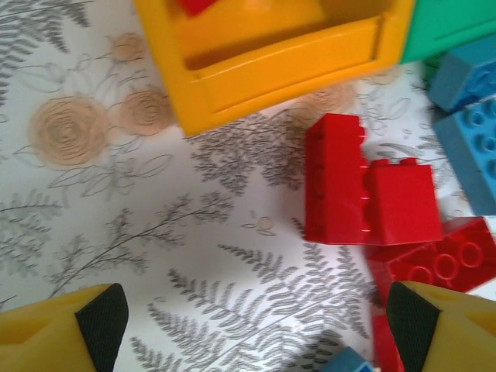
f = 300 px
Q1. Swinging the camera left or right: which one points it more at the red lego at pixel (x=459, y=263)? Return JSON.
A1. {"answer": "right"}

Q2. A curtain is raised over the photo from its bottom edge. Which of the blue lego at pixel (x=463, y=80) or the red lego at pixel (x=459, y=263) gets covered first? Return JSON.
A2. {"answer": "the red lego"}

Q3. Sorting by position in the frame with the lowest in the image listed first, which of the blue lego at pixel (x=463, y=80) or the red lego at pixel (x=459, y=263) comes first? Return JSON.
A3. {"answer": "the red lego"}

